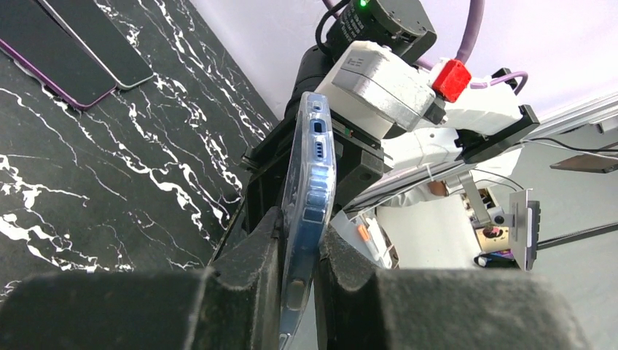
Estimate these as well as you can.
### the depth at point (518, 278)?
That's 0.034 meters.

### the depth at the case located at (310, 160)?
That's 0.100 meters.

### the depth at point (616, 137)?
That's 0.648 meters.

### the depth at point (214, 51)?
That's 0.625 meters.

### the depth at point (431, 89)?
That's 0.161 meters.

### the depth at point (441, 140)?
That's 0.479 meters.

